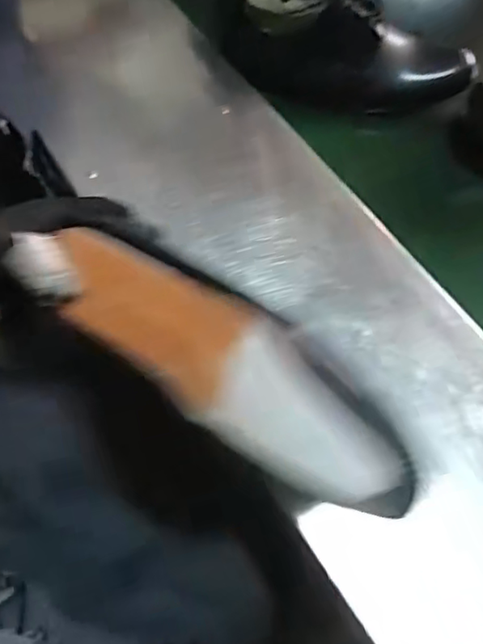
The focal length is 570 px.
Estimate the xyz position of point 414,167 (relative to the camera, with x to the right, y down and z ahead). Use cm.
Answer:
(18.3, -17.3, 64.6)

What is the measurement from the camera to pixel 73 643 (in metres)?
0.45

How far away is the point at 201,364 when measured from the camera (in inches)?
12.74

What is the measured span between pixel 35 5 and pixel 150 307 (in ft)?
2.04

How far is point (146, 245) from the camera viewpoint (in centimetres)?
32.4

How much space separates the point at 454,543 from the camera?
46.2cm

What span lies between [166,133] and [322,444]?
613 millimetres

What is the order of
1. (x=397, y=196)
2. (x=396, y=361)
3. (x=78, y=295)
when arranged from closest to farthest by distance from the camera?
1. (x=78, y=295)
2. (x=396, y=361)
3. (x=397, y=196)

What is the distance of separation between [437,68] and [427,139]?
73mm

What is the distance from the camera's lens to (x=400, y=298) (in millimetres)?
515

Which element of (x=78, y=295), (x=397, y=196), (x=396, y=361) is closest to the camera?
(x=78, y=295)

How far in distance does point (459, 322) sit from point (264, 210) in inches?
7.56

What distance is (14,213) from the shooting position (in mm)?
361

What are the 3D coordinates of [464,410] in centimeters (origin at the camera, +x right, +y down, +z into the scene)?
(16.9, 6.5, 49.1)

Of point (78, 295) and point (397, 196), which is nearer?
point (78, 295)

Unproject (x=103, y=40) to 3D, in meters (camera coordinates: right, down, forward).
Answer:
(-0.191, -0.391, 0.731)

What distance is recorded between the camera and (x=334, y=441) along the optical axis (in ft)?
1.05

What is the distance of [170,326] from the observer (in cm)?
32.7

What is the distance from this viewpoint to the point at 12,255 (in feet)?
1.02

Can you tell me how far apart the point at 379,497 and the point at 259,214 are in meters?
0.30

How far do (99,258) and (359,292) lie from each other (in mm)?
263
